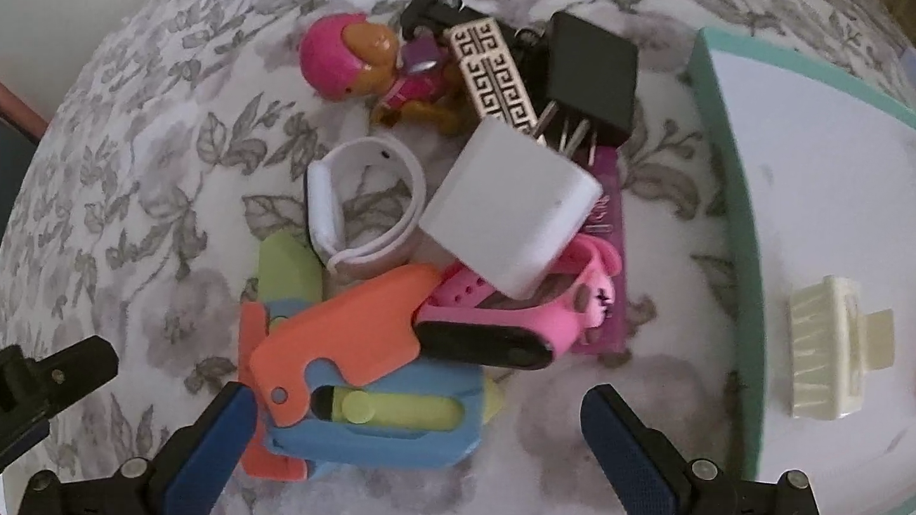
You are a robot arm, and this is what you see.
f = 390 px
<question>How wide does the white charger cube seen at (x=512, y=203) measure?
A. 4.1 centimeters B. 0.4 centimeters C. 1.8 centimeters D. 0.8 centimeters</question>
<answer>A</answer>
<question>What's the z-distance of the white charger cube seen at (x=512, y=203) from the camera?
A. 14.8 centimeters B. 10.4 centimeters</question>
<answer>B</answer>
